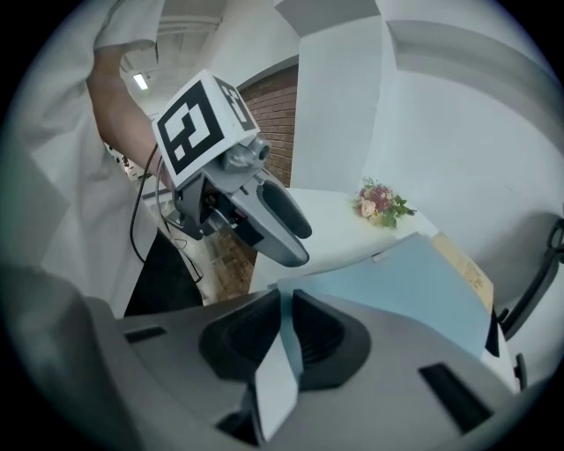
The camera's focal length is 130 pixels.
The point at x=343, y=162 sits 496 millimeters from the camera.
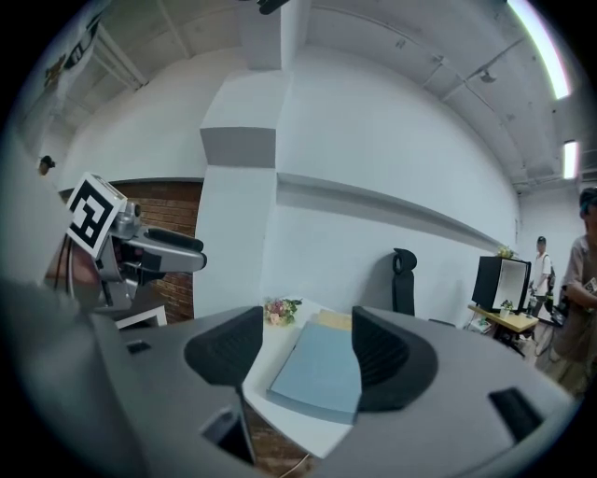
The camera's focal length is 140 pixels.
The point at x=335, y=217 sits 935 millimeters from the camera.
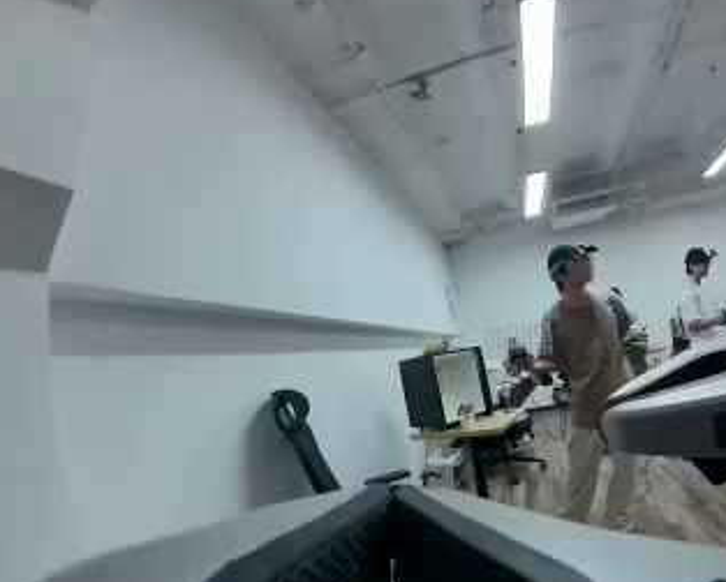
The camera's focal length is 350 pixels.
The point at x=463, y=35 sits 2089 millimeters from the camera.
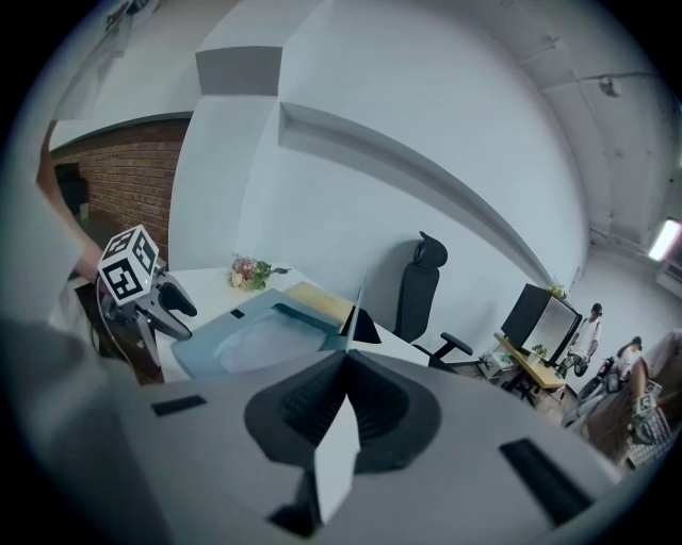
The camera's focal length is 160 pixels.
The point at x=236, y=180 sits 517 millimeters from the camera.
